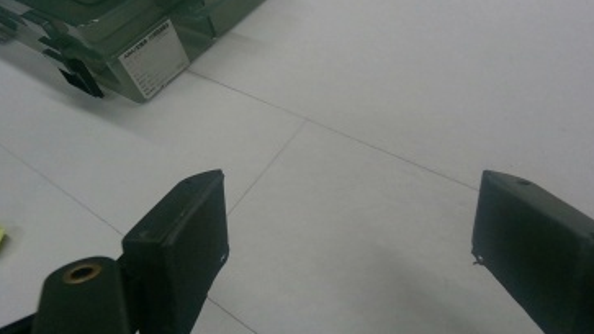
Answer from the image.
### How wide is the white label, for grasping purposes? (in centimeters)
roughly 3.2 centimeters

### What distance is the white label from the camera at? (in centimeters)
roughly 18.7 centimeters

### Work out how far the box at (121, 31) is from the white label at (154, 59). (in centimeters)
roughly 2.1 centimeters

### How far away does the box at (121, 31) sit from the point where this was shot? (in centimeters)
roughly 17.0 centimeters

